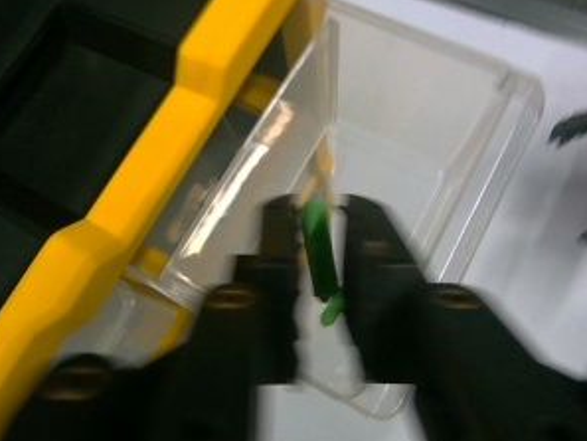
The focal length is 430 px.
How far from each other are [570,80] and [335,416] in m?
0.418

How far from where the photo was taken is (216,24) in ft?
0.430

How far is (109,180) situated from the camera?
12.8cm

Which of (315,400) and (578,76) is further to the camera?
(578,76)

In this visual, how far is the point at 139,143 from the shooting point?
13.0 cm

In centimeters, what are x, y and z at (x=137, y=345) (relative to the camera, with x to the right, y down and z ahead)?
(-6.7, 5.3, 18.1)

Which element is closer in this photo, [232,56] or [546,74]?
[232,56]

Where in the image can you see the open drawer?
[443,149]

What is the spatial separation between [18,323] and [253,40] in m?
0.108

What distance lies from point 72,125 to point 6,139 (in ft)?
0.075

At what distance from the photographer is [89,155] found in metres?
0.130

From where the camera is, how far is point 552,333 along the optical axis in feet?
1.266

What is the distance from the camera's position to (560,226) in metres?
0.414

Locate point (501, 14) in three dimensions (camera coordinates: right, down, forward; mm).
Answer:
(233, -232, 486)

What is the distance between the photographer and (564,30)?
470 mm

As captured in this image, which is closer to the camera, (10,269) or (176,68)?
(10,269)

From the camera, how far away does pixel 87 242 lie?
11.7 cm

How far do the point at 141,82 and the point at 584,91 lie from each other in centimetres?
48.1
